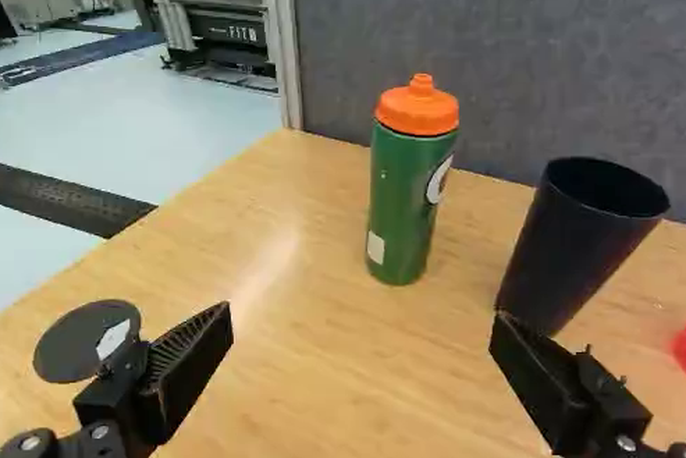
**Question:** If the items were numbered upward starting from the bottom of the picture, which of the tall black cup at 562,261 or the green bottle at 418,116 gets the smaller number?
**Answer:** The tall black cup

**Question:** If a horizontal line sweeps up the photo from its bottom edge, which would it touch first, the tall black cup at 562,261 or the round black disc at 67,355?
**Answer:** The round black disc

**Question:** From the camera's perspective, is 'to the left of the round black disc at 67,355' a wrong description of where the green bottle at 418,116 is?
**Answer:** Yes

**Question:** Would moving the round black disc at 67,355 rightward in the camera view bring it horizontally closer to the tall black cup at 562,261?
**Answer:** Yes

